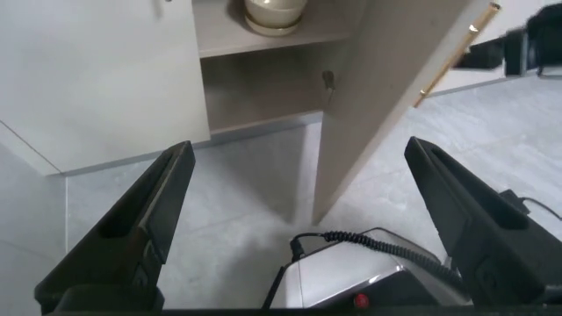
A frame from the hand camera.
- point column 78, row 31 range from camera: 0.467 m
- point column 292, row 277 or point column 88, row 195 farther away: Point column 88, row 195
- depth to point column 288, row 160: 0.990 m
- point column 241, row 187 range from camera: 0.921 m
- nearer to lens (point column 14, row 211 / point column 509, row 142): Point column 14, row 211
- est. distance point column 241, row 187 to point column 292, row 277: 0.386 m
